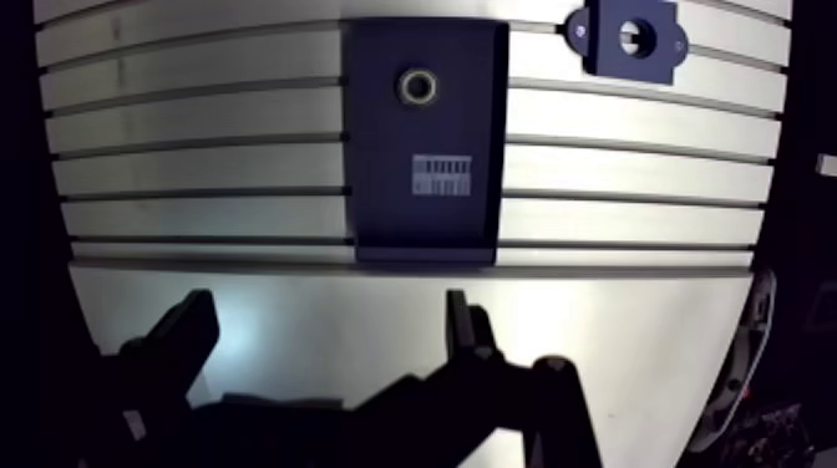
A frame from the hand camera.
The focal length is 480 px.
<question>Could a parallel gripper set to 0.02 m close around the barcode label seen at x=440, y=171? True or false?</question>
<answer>False.</answer>
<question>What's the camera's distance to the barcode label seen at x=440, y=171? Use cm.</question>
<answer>Around 41.2 cm.</answer>
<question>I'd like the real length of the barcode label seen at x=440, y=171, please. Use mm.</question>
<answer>Approximately 50 mm.</answer>
